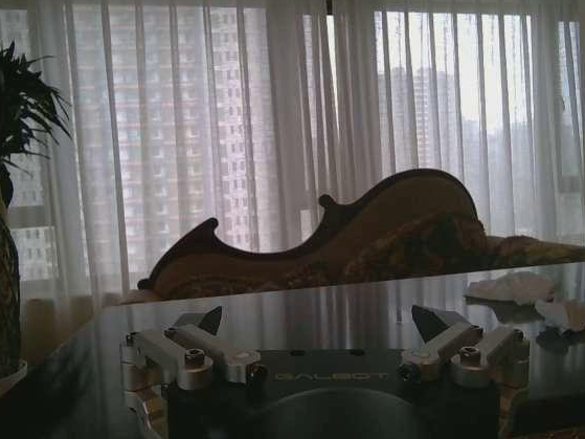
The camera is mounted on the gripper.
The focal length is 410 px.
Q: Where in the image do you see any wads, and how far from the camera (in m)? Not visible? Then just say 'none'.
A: column 515, row 288, 0.6 m
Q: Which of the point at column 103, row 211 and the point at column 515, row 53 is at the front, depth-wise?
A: the point at column 103, row 211
